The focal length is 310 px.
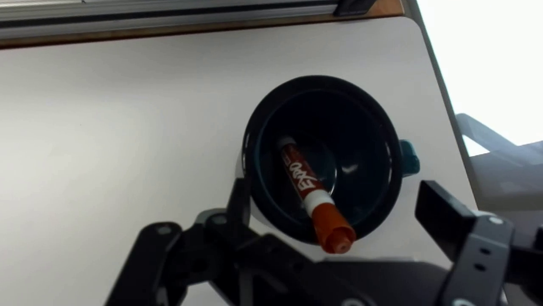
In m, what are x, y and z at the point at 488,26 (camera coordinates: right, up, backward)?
(0.384, 0.230, -0.558)

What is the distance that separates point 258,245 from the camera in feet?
0.305

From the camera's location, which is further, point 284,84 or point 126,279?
point 284,84

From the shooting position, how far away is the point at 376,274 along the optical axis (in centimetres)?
9.0

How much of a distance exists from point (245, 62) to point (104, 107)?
126 millimetres

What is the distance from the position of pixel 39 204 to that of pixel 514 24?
0.747 m

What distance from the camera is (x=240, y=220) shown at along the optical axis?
0.123 meters

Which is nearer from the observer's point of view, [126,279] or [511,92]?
[126,279]

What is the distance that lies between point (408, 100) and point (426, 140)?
4.4 centimetres

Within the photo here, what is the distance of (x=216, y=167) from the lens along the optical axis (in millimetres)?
264

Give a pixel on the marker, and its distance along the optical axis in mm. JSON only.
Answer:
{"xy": [313, 193], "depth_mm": 181}

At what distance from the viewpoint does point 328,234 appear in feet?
0.508

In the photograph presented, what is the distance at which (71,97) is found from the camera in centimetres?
25.1

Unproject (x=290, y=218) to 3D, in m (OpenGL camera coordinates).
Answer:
(0.009, -0.037, -0.178)

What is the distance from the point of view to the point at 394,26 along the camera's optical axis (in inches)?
13.03

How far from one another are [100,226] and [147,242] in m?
0.165

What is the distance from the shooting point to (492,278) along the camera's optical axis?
80 mm

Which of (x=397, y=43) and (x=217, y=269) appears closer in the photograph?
(x=217, y=269)
